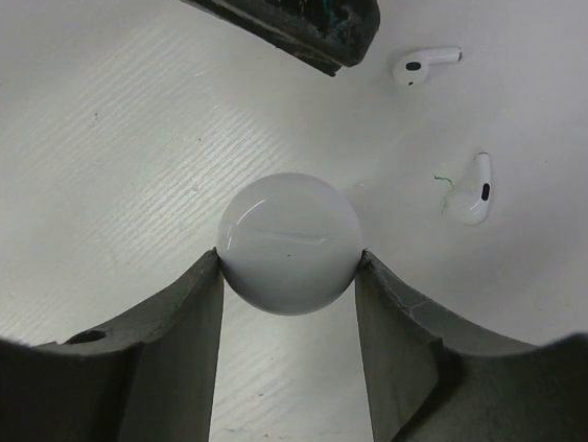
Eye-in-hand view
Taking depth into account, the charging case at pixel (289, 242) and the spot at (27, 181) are 0.168m apart.
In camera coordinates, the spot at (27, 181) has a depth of 0.217m.
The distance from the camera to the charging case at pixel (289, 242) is 0.130m.
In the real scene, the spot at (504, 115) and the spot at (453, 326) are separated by 0.141m, point to point.
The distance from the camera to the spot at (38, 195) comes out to 0.216m.
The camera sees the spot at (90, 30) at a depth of 0.210m.
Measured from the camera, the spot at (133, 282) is 0.210m away.
